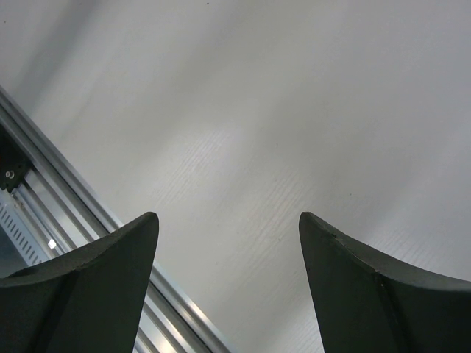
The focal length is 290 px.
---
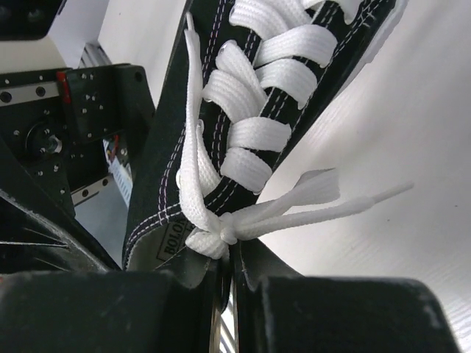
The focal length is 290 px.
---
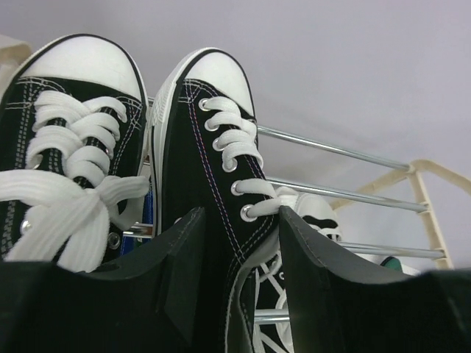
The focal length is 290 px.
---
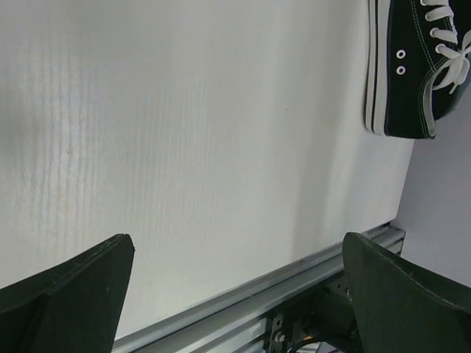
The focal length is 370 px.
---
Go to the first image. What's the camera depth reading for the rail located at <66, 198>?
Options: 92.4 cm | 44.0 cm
44.0 cm
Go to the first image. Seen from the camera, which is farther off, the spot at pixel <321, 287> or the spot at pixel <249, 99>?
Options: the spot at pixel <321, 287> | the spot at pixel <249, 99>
the spot at pixel <249, 99>
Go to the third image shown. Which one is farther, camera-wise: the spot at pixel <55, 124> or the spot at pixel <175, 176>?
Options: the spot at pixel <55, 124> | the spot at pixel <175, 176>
the spot at pixel <175, 176>
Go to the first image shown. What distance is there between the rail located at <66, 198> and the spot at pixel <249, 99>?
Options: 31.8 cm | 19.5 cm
31.8 cm
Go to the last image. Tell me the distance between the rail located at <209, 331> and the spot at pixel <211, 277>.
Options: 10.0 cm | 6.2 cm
6.2 cm
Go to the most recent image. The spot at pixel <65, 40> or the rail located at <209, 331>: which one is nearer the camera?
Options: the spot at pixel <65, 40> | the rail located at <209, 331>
the spot at pixel <65, 40>
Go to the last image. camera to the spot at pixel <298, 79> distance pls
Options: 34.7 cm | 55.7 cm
34.7 cm
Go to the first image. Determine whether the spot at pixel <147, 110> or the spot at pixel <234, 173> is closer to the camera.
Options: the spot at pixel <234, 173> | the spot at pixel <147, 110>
the spot at pixel <234, 173>
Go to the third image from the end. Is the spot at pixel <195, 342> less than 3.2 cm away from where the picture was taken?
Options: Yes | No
No
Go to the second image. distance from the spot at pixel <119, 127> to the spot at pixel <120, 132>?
2.0 cm
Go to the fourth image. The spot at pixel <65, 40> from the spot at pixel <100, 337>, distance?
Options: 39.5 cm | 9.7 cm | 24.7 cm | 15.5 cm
15.5 cm
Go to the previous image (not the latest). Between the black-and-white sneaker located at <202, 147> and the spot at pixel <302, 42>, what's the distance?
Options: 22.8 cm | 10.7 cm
22.8 cm
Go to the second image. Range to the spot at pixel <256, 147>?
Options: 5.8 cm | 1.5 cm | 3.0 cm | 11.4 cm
11.4 cm
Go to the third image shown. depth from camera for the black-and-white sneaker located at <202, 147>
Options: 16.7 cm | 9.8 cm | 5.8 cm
16.7 cm
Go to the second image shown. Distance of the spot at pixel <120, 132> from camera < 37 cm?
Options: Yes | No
Yes
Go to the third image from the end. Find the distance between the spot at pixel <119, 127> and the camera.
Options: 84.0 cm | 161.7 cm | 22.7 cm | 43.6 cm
22.7 cm
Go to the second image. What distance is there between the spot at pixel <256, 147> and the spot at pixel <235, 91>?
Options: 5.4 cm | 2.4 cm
2.4 cm
